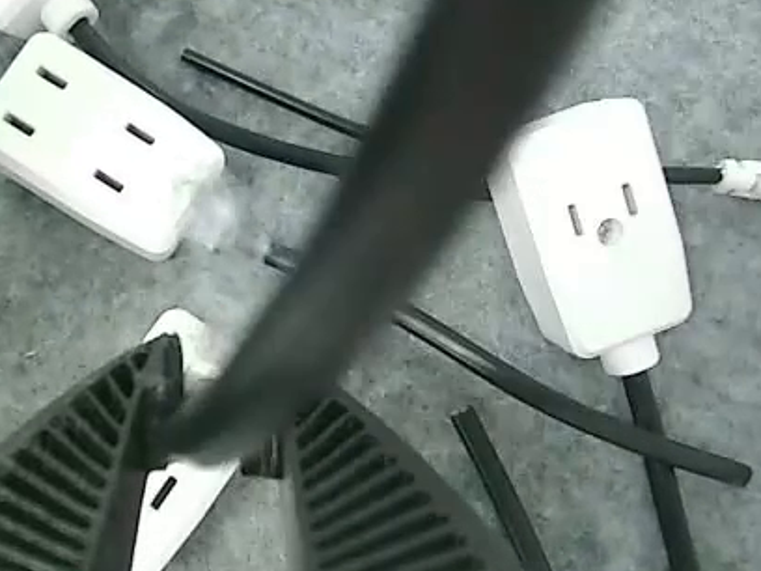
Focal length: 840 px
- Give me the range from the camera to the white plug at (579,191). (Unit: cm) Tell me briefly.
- Looks like 17.2 centimetres.
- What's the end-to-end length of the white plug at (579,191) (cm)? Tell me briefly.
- 5.8 centimetres, roughly.
